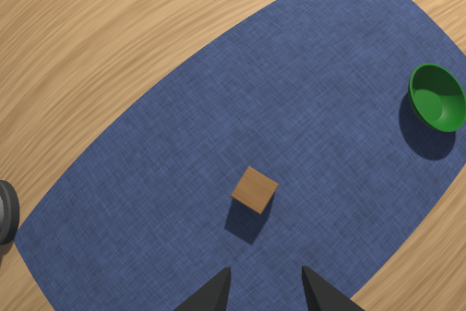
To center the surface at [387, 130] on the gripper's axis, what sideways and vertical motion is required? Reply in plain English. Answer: Adjust 141mm right and 66mm up.
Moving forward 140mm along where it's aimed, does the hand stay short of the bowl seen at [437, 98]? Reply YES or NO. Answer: YES
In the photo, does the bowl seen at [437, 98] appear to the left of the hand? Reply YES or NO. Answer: NO
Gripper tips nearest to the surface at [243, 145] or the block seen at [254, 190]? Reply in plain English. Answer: My pick is the block seen at [254, 190].
